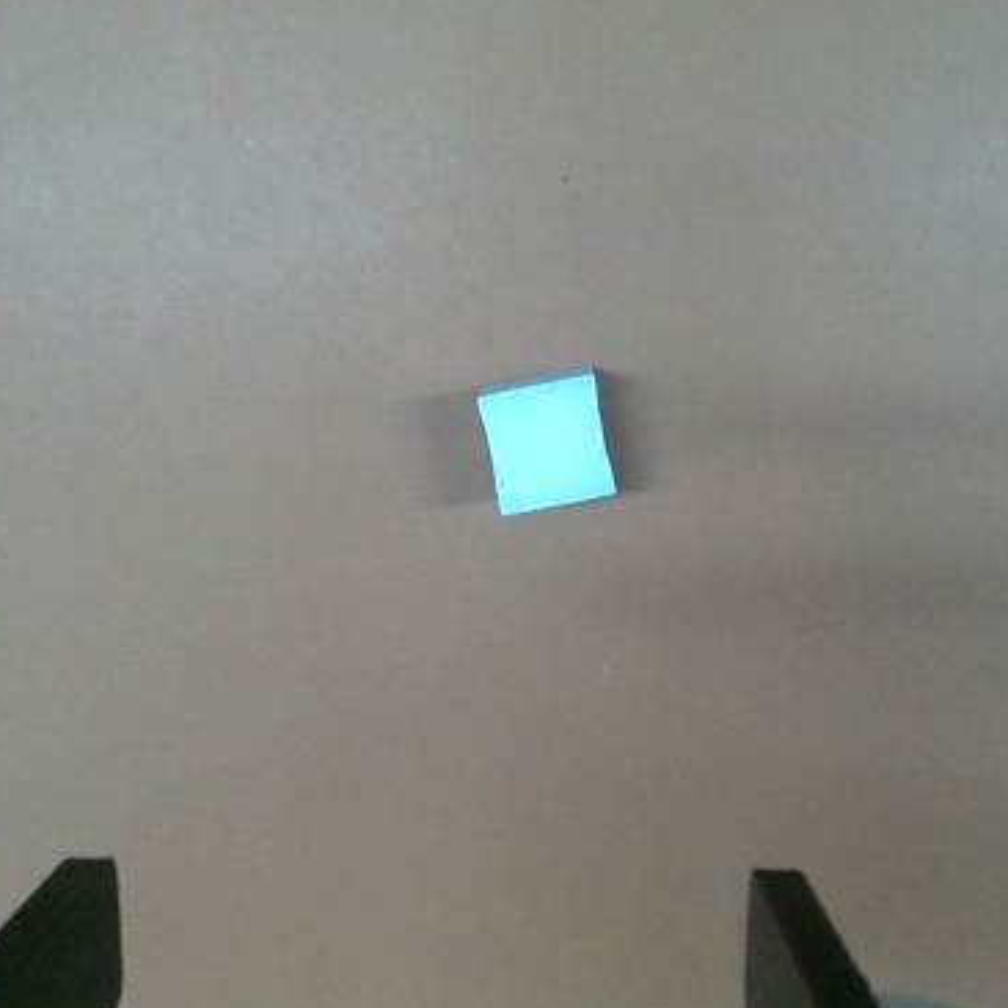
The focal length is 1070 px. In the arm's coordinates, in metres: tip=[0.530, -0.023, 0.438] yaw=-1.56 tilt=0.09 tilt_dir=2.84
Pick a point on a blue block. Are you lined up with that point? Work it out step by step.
Blue block: at (549, 444)
Where the gripper would land: (502, 516)
Offset right in the picture ≈ 0.024 m
Offset up in the picture ≈ 0.036 m
Picture right, in the arm's axes = (cos(yaw), sin(yaw)) = (cos(-1.56), sin(-1.56)) = (0.011, -1.000)
Picture up, in the arm's axes = (-sin(yaw), cos(yaw)) = (1.000, 0.011)
Move = offset right · picture right + offset up · picture up = 0.024 · (0.011, -1.000) + 0.036 · (1.000, 0.011) = (0.036, -0.024) m
Goal = tip + move = (0.530, -0.023) + (0.036, -0.024) = (0.566, -0.047) m
Distance to move = √(0.036² + (-0.024)²) = 0.043 m
Lined up (within 0.02 m)? 0.043 ≥ 0.02, so no
